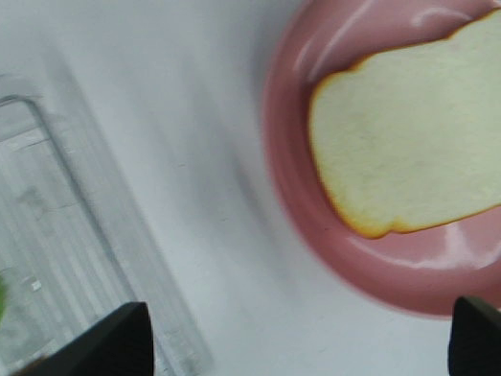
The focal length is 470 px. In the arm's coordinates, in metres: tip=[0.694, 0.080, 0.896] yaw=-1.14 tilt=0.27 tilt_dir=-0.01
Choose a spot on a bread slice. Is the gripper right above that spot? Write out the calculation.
Bread slice: pixel (426, 133)
Where the gripper would land: (262, 227)
Error right in the picture ~ 0.087 m
Error up in the picture ~ 0.057 m
Picture right, in the arm's axes = (cos(yaw), sin(yaw)) = (cos(-1.14), sin(-1.14)) = (0.418, -0.909)
Picture up, in the arm's axes = (-sin(yaw), cos(yaw)) = (0.909, 0.418)
Move = error right * picture right + error up * picture up = 0.087 * (0.418, -0.909) + 0.057 * (0.909, 0.418) = (0.088, -0.055) m
Goal = tip + move = (0.694, 0.080) + (0.088, -0.055) = (0.782, 0.025) m
Length of the move = sqrt(0.088**2 + (-0.055)**2) = 0.104 m
Lined up (within 0.02 m)? 0.104 >= 0.02, so no
